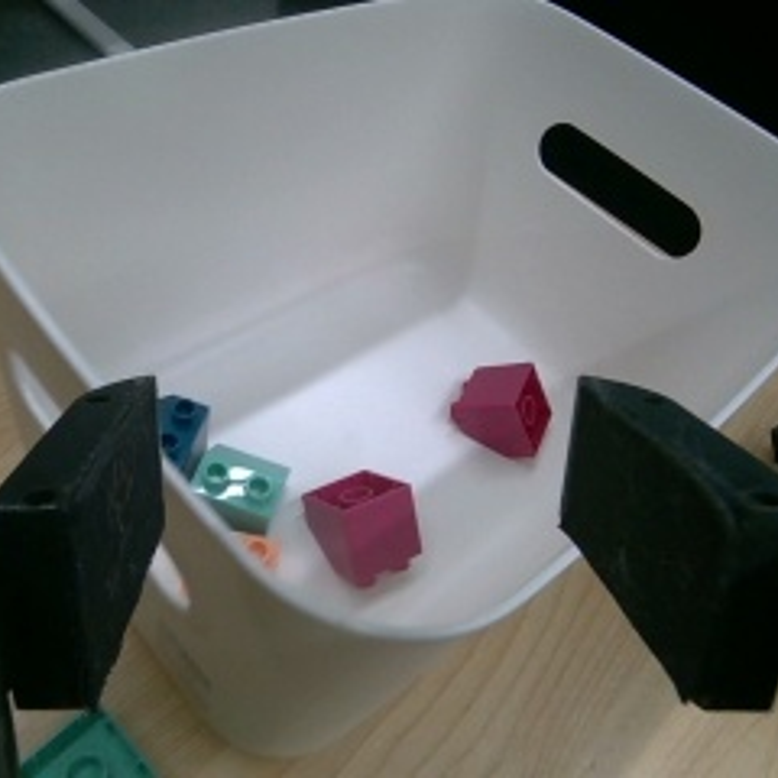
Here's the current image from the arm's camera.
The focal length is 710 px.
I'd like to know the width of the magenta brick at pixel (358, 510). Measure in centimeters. 3.9 centimeters
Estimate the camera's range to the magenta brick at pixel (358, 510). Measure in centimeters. 25.3 centimeters
